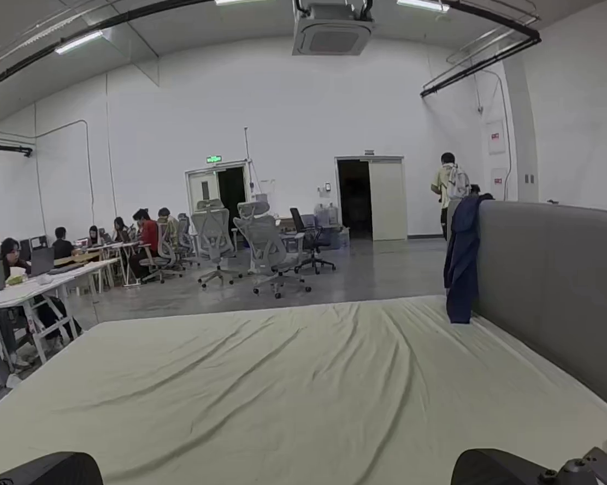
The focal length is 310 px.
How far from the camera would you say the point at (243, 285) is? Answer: The camera is 4.14 m from the point at (243, 285).
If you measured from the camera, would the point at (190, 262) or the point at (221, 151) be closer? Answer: Should be the point at (190, 262).
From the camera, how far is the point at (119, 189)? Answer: That's 6.87 m.
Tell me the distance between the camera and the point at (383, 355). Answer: 0.98 m from the camera.
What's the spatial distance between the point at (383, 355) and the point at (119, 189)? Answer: Estimated: 7.83 m.
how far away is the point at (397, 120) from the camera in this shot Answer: Approximately 7.26 m.
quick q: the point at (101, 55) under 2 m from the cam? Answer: no
